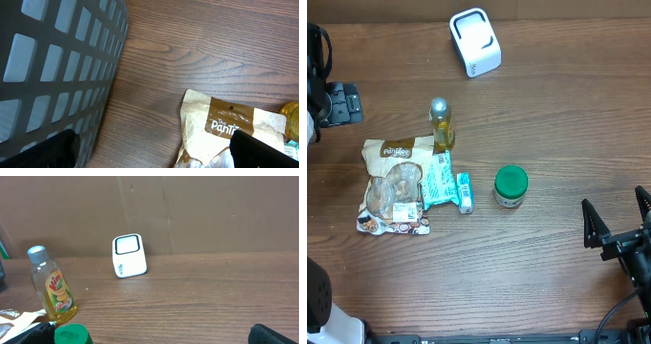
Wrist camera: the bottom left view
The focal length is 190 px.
As the crow flies, the yellow liquid bottle at (55,289) to the brown cardboard wall at (207,196) is 44.9 centimeters.
Of the pair the brown cardboard wall at (207,196) and the spot at (118,223), the one farther out is the spot at (118,223).
When the yellow liquid bottle at (55,289) and the spot at (60,204) are compared by camera distance, the farther is the spot at (60,204).
